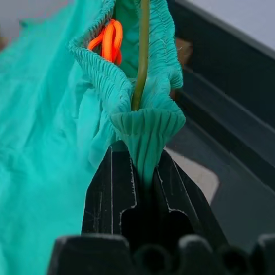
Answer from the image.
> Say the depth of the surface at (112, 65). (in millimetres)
104 millimetres or so.
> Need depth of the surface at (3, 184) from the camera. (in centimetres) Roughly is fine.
Looks like 25 centimetres.
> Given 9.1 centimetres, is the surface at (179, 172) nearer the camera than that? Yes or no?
Yes
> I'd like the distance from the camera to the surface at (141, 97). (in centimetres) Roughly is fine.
9 centimetres from the camera.
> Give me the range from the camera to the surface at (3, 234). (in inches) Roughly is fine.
Approximately 9 inches.
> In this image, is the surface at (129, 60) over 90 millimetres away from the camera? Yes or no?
Yes
